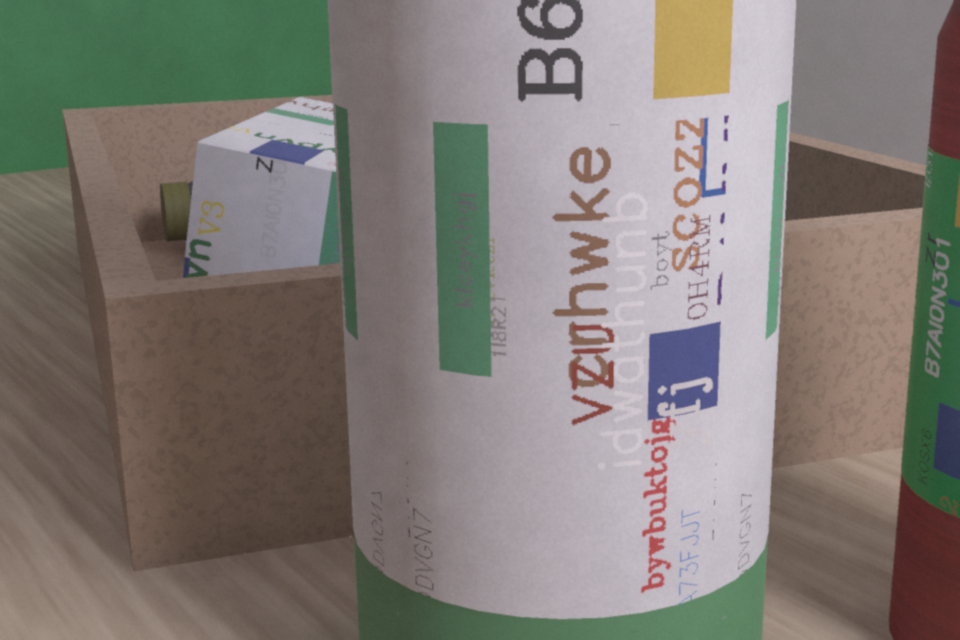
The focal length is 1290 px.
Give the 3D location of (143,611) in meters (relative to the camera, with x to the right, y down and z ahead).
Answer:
(-0.084, 0.073, 0.321)

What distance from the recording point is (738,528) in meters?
0.25

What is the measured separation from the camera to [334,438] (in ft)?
1.15

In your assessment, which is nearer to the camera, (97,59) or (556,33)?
(556,33)

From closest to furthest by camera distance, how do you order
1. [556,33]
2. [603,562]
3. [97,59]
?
1. [556,33]
2. [603,562]
3. [97,59]

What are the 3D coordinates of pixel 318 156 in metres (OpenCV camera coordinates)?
(-0.060, -0.061, 0.477)

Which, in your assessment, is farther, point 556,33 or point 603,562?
point 603,562

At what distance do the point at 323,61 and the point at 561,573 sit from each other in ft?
2.86

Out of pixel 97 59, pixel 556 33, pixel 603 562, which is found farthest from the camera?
pixel 97 59

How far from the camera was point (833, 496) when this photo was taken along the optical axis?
1.244 ft

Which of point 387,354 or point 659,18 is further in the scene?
point 387,354

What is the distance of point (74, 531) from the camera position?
0.36 meters

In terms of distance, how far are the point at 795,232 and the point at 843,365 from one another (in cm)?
4.8

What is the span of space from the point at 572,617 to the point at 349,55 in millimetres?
109

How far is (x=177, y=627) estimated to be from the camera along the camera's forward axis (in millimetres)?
313

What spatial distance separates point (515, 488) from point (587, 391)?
0.88 inches

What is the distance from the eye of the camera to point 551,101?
0.21 meters

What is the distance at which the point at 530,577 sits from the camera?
0.767ft

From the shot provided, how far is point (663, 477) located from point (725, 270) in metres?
0.04

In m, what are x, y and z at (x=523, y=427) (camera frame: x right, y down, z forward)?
(0.008, 0.019, 0.226)

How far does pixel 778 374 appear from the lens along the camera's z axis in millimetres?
391

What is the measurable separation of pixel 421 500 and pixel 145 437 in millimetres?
120

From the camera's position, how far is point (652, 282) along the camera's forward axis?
21.9 centimetres
